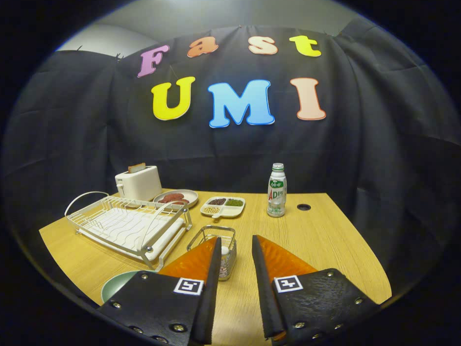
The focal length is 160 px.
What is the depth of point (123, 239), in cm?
34.3
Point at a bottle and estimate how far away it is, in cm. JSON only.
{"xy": [277, 185], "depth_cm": 48.3}
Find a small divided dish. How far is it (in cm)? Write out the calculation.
Pixel: (229, 211)
Endpoints: (201, 207), (244, 207)
Size in pixels = 244 - 201 = 43 px
Physical size ≈ 16.1 cm
Depth = focal length · physical size / size in pixels = 160 · 16.1 / 43 = 59.9 cm
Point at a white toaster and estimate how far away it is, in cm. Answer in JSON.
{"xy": [139, 187], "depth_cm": 59.9}
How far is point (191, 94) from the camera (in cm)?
76.7
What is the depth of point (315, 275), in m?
0.06
